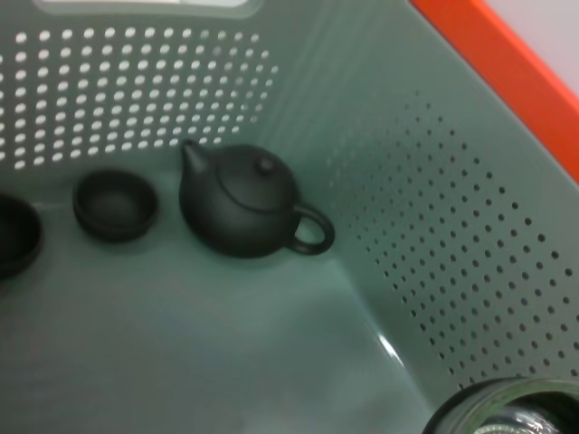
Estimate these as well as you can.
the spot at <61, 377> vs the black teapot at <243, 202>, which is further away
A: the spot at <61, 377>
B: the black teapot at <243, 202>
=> B
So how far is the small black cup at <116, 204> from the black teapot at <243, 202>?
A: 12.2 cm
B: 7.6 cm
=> B
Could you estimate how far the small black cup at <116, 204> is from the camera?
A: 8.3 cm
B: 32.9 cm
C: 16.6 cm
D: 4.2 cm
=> B
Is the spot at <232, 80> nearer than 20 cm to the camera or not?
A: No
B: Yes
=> A
